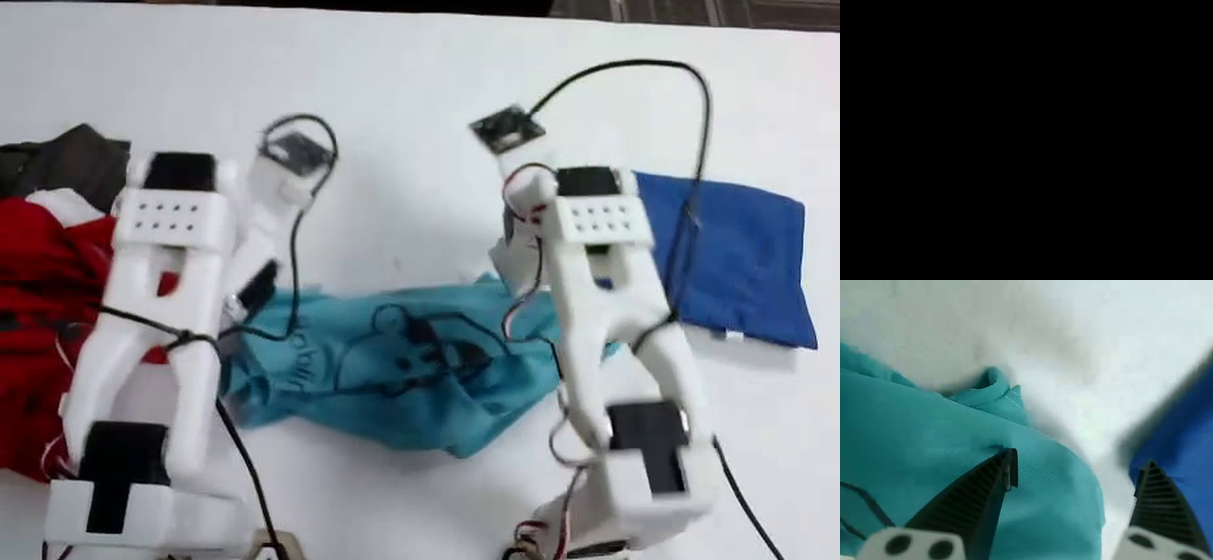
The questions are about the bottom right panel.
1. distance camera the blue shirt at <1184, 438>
Looks like 14.6 centimetres.
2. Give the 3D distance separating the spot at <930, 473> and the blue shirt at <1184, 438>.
Around 13.8 centimetres, point to point.
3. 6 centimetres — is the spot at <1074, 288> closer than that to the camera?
no
